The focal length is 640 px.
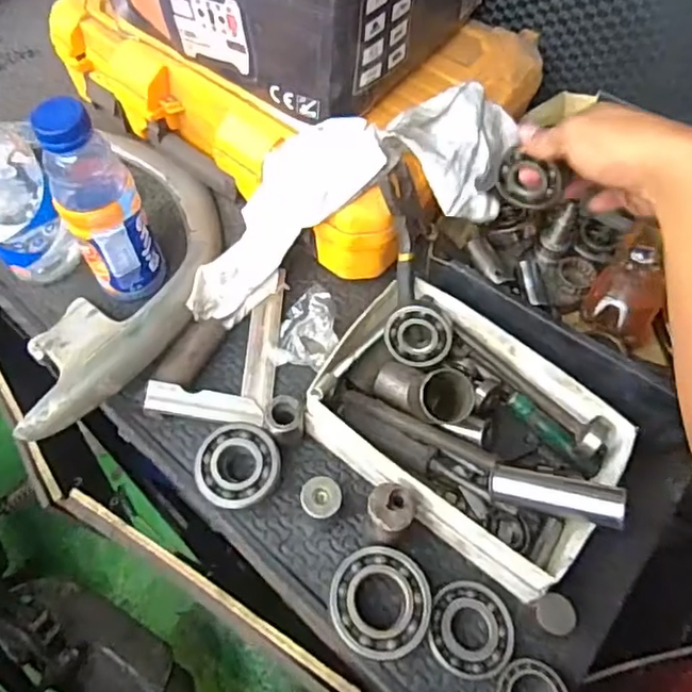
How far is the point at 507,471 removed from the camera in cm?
47.9

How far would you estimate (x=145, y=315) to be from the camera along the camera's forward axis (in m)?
0.518

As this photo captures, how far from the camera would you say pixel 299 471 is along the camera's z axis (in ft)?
1.797

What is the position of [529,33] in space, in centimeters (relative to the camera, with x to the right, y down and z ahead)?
(19.1, -33.0, 64.4)

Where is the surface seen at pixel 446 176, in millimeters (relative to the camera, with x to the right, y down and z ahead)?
(83, -146, 528)

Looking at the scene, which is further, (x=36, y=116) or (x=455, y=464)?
(x=455, y=464)

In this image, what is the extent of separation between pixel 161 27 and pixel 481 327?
0.394 meters

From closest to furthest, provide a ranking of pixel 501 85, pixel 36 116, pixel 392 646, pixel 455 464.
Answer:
1. pixel 36 116
2. pixel 392 646
3. pixel 455 464
4. pixel 501 85

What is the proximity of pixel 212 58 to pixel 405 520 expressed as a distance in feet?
1.351

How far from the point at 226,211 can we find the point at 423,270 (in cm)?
22.7

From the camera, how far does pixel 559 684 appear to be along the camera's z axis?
0.478 m

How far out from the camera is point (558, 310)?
0.607 m

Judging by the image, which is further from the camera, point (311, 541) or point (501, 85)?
point (501, 85)

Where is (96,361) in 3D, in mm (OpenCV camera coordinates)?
(-197, 9, 491)

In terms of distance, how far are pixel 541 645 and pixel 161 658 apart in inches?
23.79

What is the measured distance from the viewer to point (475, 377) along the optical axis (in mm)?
555

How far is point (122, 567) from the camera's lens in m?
1.339

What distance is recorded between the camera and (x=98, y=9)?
0.605 metres

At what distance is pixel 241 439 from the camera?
52.1 cm

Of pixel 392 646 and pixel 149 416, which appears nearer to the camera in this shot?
pixel 392 646

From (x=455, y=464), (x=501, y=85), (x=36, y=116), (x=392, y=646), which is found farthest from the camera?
(x=501, y=85)

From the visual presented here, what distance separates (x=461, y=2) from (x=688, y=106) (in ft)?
0.782

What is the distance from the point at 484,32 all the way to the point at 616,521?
1.515ft
